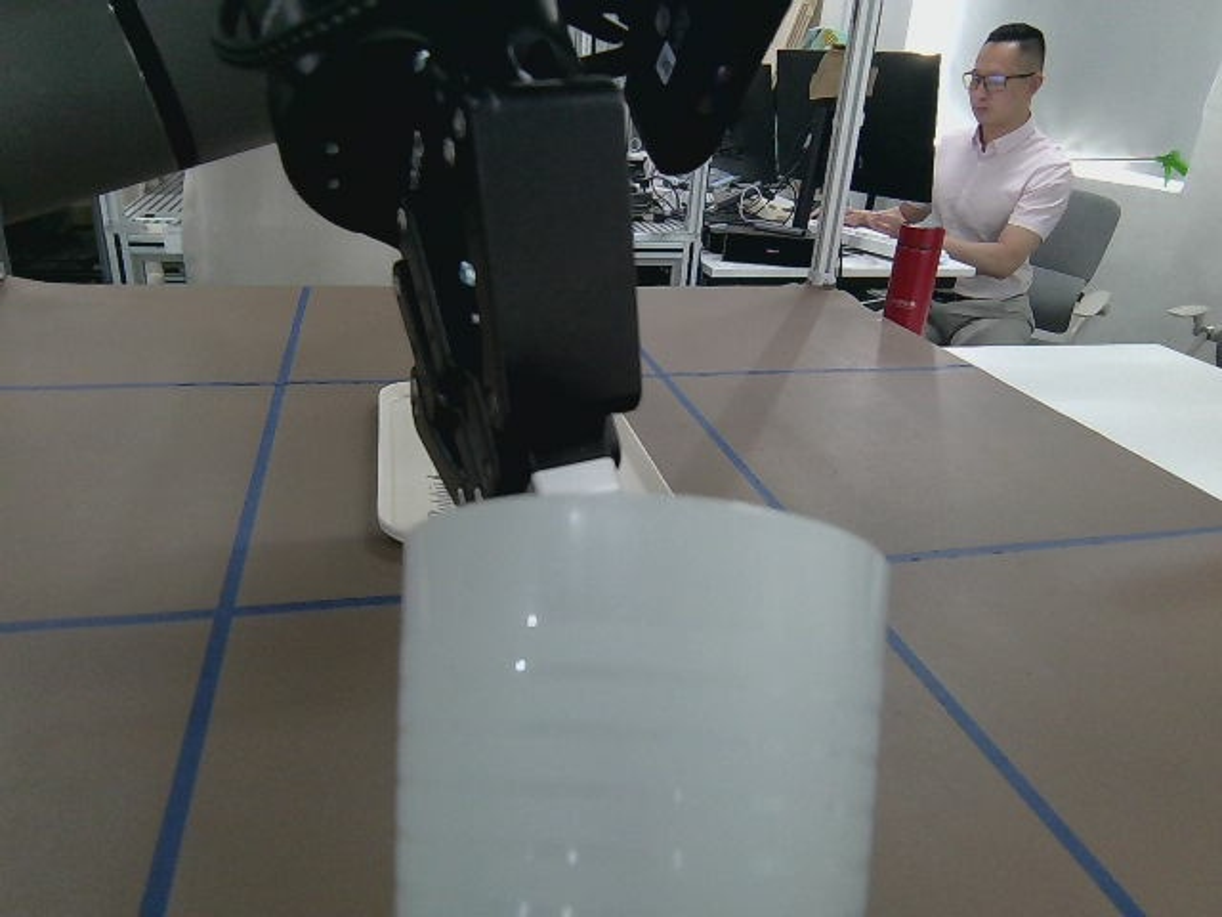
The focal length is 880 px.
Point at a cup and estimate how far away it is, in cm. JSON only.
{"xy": [642, 679], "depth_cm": 13.6}
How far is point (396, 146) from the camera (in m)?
0.207
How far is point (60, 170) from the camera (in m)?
0.274
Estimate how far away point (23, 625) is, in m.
0.508
